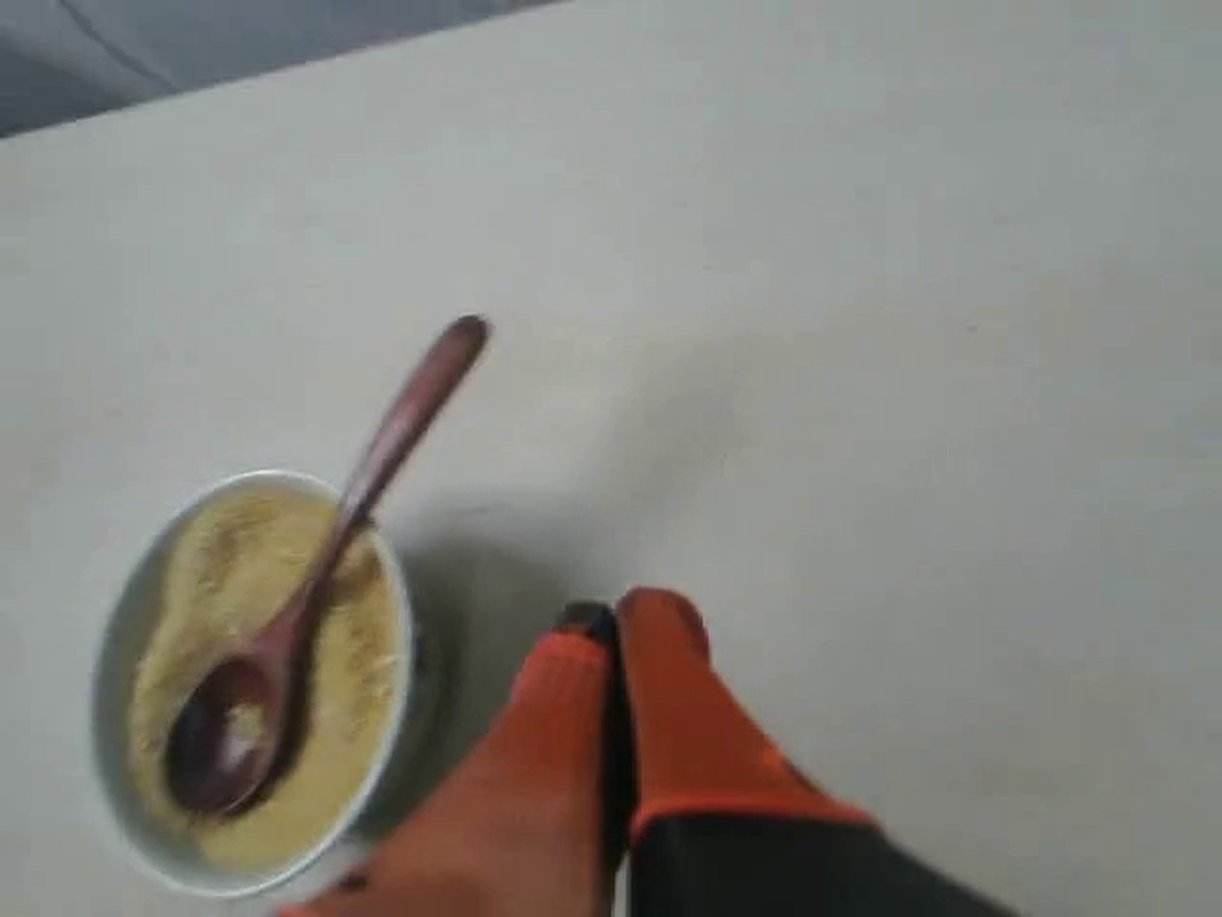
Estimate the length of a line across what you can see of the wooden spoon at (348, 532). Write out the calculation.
Real span: about 17.1 cm
Edges: (187, 809), (474, 317)
Span in the image = sqrt((474 - 187)^2 + (809 - 317)^2) = 570 px
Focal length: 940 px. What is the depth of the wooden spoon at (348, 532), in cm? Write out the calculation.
Distance from the camera = focal length * real span / span in the image = 940 * 17.1 / 570 = 28.2 cm
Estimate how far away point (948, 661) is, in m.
0.248
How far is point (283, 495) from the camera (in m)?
0.301
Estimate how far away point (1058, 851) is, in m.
0.224
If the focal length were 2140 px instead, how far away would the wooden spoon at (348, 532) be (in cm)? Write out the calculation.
Distance from the camera = focal length * real span / span in the image = 2140 * 17.1 / 570 = 64.2 cm
